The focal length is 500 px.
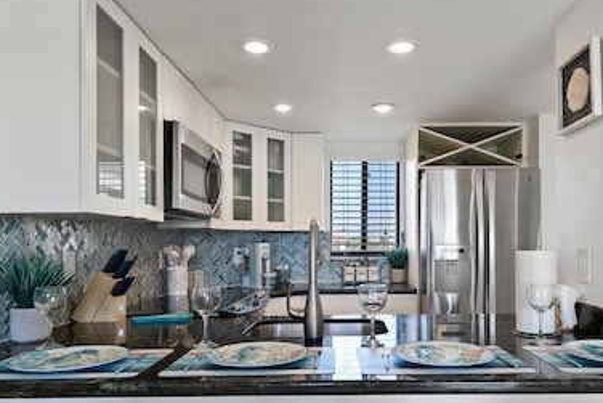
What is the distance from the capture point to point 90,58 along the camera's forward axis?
1.68 metres

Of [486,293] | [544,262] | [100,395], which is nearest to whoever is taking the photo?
[100,395]

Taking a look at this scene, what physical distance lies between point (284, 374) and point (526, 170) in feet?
8.89

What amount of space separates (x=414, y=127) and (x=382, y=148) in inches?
23.8

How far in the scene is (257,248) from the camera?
12.9 feet

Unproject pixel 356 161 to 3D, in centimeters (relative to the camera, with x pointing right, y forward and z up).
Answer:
(48, 430, 34)

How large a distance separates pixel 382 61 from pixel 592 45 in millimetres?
979

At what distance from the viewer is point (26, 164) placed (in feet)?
5.33

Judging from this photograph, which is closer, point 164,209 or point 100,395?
point 100,395

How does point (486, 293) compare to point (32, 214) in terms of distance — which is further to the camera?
point (486, 293)

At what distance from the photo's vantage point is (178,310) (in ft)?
8.62

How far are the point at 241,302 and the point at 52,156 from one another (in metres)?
1.36

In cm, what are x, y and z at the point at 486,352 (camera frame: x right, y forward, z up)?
(50, 130, -41)

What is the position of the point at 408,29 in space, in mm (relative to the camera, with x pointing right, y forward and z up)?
(432, 2029, 687)

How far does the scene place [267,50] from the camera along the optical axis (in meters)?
2.28

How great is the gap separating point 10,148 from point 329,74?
153cm

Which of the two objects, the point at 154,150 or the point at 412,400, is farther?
the point at 154,150

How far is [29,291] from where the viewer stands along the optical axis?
66.4 inches

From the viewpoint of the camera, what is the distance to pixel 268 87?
2.83 metres

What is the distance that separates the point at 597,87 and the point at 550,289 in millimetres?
672

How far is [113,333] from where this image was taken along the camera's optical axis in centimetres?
184

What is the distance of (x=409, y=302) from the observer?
3.59 metres

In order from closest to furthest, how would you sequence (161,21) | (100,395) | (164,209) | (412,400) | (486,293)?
(100,395) < (412,400) < (161,21) < (164,209) < (486,293)
